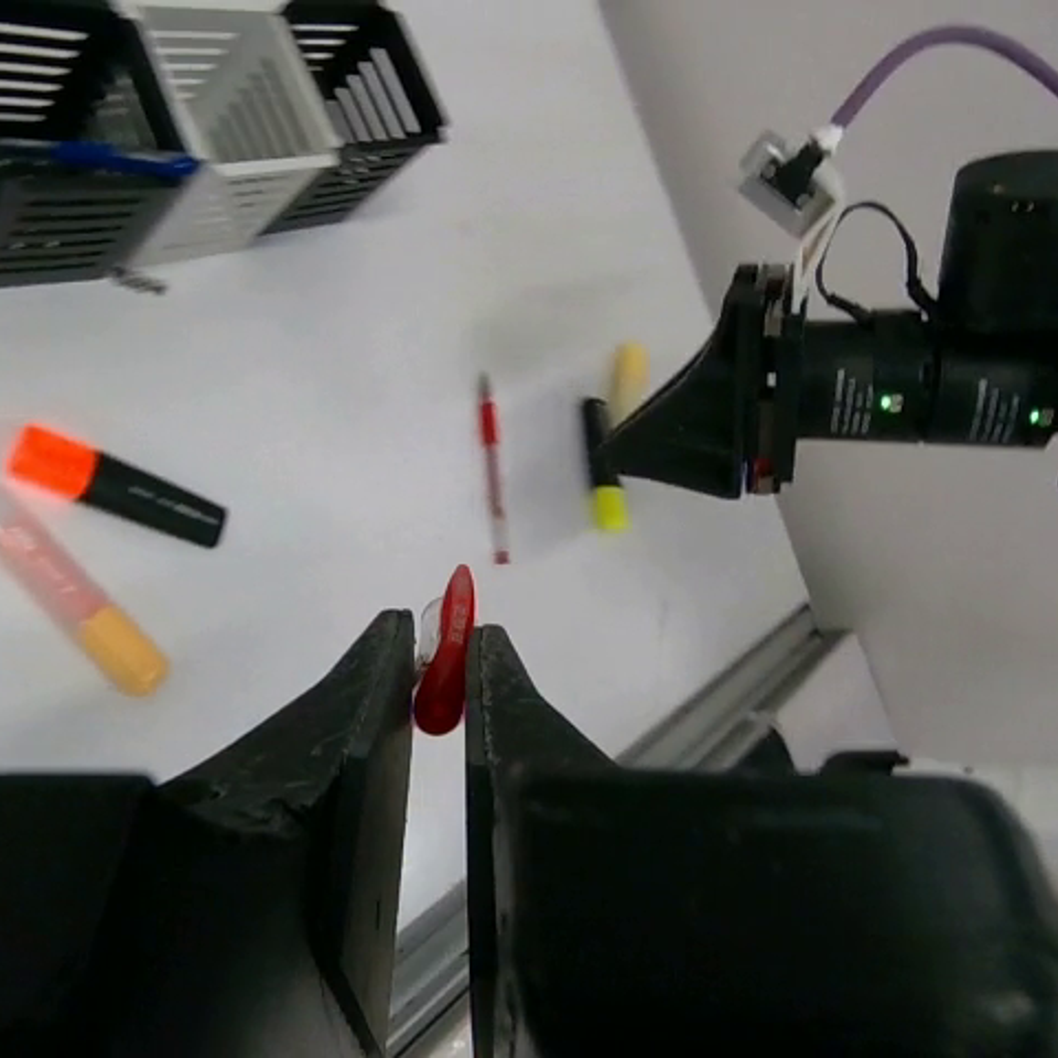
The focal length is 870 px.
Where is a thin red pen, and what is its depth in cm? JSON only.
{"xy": [486, 386], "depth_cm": 61.4}
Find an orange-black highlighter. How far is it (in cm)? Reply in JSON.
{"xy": [49, 461], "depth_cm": 39.6}
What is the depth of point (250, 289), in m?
0.51
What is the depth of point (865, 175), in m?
0.75
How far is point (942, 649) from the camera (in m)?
0.83
